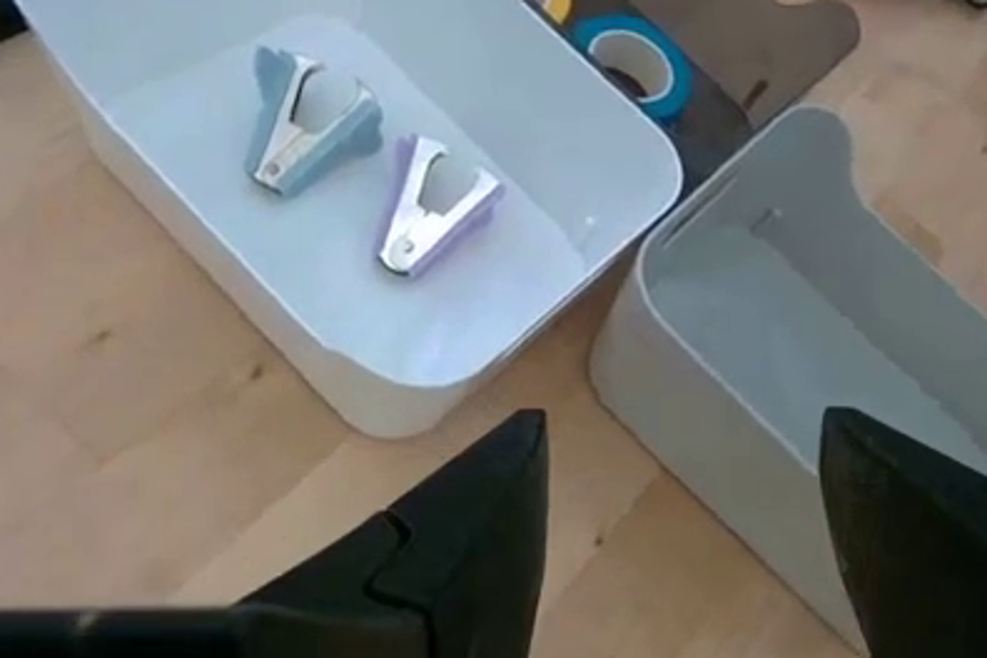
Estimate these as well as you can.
(1) If the purple staple remover got shoved away from the blue tape roll, would it move to the right from the camera's view?
Solution: No.
(2) To bring the purple staple remover within the gripper's grasp, should the gripper travel toward the camera image's right side?
Solution: No.
(3) Should a rope on the grey bin seen at (x=786, y=312) be pulled leftwards to centre it in the frame?
Solution: Yes.
